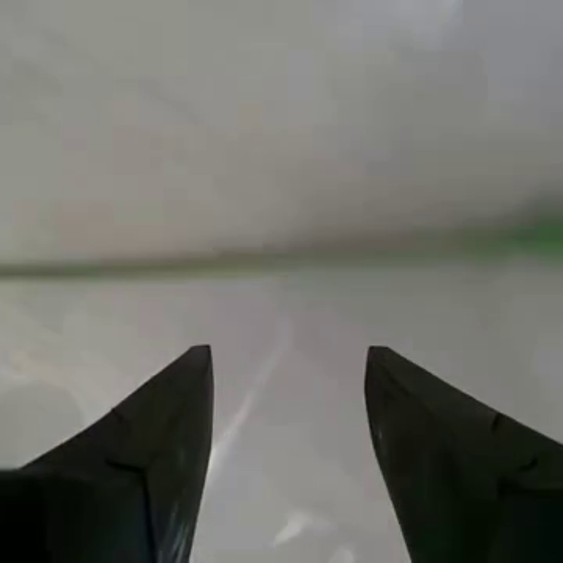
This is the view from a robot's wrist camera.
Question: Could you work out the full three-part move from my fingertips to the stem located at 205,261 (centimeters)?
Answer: 2 centimetres to the left, 0 centimetres up and 7 centimetres forward

